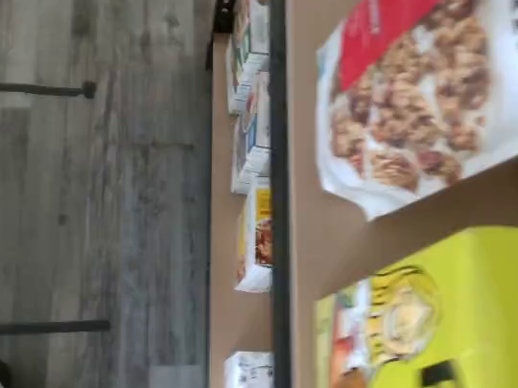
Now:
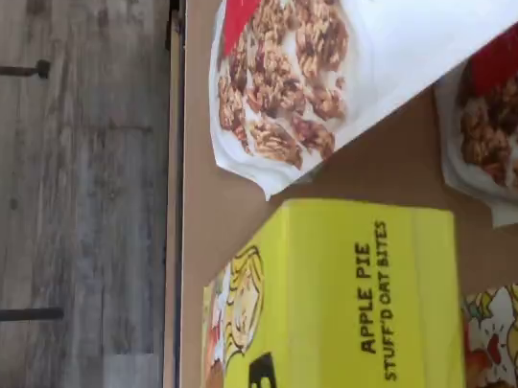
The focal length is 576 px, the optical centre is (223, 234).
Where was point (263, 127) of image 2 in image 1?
[384, 156]
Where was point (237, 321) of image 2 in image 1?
[393, 332]
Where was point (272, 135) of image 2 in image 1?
[393, 163]
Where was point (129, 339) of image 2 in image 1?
[172, 351]
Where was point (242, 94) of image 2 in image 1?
[363, 126]
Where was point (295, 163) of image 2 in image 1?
[411, 188]
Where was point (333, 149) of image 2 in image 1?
[460, 177]
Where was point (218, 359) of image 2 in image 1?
[355, 367]
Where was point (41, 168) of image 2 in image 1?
[88, 184]
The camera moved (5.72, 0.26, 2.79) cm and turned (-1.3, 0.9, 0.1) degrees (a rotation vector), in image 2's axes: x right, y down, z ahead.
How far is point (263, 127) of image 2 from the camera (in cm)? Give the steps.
Match in image 1: (384, 156)
Lens distortion: small
Corrected for the turn = (384, 156) rotated by (1.3, -0.9, -0.1) degrees = (375, 143)
Shift in x = 375 - 263 = 112 px
Pixels from centre = 375 - 223 = 152 px
Depth = (focal length × move right - pixels from centre × move ahead) / shift = (576 × 5.72 - 152 × 2.79) / 112 = (3294.72 - 424.08) / 112 = 2870.64 / 112 = 25.6 cm
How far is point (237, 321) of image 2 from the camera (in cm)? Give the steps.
Match in image 1: (393, 332)
Lens distortion: small
Corrected for the turn = (393, 332) rotated by (1.3, -0.9, -0.1) degrees = (383, 318)
Shift in x = 383 - 237 = 146 px
Pixels from centre = 383 - 223 = 160 px
Depth = (focal length × move right - pixels from centre × move ahead) / shift = (576 × 5.72 - 160 × 2.79) / 146 = (3294.72 - 446.4) / 146 = 2848.32 / 146 = 19.5 cm
